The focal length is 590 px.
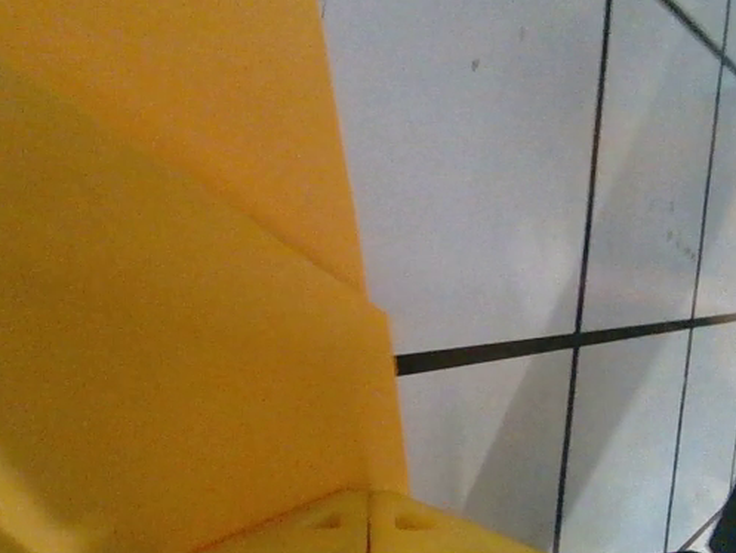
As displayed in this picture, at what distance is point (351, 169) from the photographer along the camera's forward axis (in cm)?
9.4

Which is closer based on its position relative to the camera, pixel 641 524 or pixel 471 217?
pixel 471 217

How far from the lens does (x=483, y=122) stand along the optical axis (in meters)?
0.118

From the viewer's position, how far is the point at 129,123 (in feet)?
0.199

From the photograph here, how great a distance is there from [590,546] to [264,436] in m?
0.145

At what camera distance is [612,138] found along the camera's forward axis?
0.161 metres

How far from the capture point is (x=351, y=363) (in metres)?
0.084

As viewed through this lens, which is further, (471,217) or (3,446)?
(471,217)

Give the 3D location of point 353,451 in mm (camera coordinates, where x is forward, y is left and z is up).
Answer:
(86, 2, -26)

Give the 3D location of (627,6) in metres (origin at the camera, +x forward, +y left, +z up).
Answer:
(0.160, -0.069, 0.072)

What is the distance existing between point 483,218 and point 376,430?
52mm

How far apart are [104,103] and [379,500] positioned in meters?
0.062

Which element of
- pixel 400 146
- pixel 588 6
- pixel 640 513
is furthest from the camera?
pixel 640 513

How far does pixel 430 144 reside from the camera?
4.21 inches

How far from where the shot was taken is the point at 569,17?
0.455 feet

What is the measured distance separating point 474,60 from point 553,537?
12.4 centimetres

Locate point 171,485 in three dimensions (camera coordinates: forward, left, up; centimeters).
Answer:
(6.6, 2.3, -2.4)

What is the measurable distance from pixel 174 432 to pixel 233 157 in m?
0.033

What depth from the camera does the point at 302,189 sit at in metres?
0.077

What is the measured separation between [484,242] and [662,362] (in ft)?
0.404

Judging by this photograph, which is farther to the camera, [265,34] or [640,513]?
[640,513]

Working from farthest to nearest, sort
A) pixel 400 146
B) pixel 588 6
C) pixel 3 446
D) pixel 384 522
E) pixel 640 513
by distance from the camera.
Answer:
pixel 640 513 > pixel 588 6 > pixel 400 146 > pixel 384 522 > pixel 3 446

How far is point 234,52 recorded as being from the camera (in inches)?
2.72
